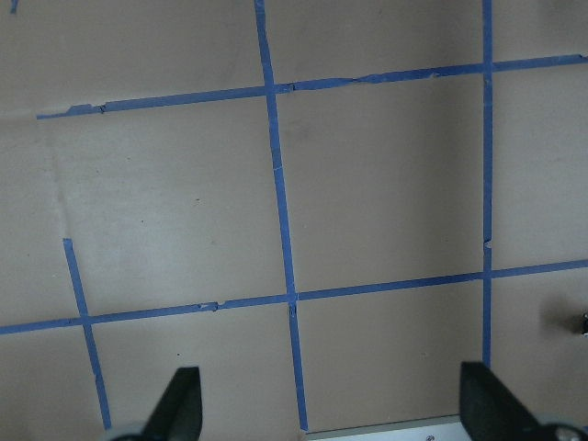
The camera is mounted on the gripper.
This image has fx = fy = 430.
<question>Which one's further back, the surface at (x=556, y=322) or the surface at (x=38, y=72)?
[1] the surface at (x=38, y=72) [2] the surface at (x=556, y=322)</question>
<answer>2</answer>
<question>What's the straight distance from the surface at (x=556, y=322) over to the surface at (x=97, y=319)?
[1] 35.5 inches [2] 56.9 inches [3] 22.1 inches [4] 13.8 inches</question>
<answer>3</answer>
<question>If I'm looking through this camera, how far away is the surface at (x=97, y=319)?
[1] 9.5 inches [2] 19.9 inches</question>
<answer>2</answer>
